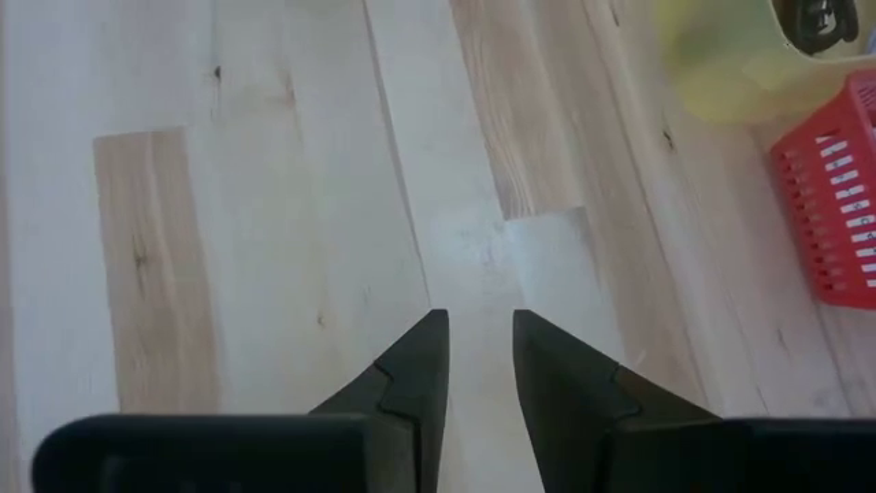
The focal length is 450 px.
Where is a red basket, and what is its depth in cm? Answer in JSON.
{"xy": [826, 152], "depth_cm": 20.4}
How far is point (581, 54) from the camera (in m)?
0.243
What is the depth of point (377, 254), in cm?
20.6
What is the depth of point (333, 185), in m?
0.209
